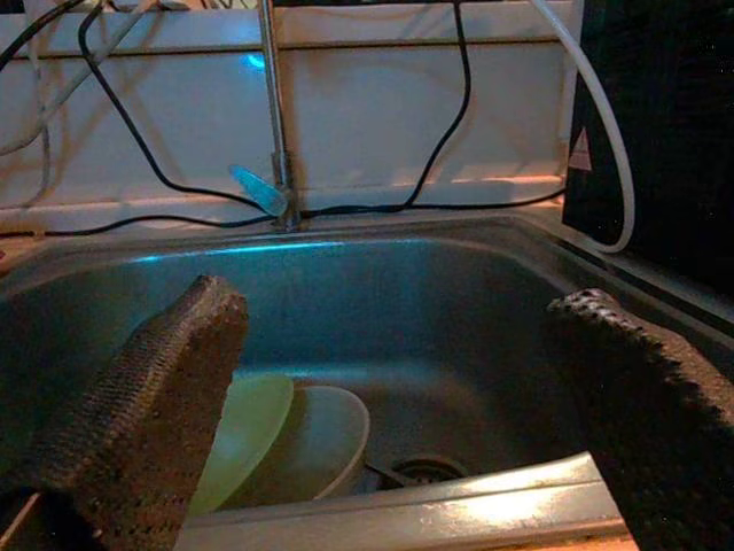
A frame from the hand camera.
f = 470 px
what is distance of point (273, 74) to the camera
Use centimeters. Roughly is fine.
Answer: 47 centimeters
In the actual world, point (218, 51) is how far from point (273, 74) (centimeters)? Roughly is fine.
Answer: 8 centimeters
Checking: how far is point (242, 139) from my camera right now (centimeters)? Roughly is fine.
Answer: 54 centimeters
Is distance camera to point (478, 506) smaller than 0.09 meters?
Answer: No
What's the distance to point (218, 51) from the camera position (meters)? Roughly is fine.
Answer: 0.50 meters
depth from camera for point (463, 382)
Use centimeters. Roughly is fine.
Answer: 49 centimeters
